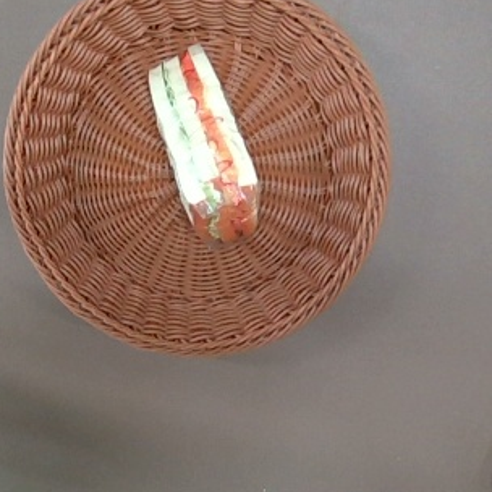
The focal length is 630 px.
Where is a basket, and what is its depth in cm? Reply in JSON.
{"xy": [78, 296], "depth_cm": 50.6}
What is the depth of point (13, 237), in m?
0.553
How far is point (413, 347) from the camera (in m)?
0.565
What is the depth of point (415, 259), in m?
0.541
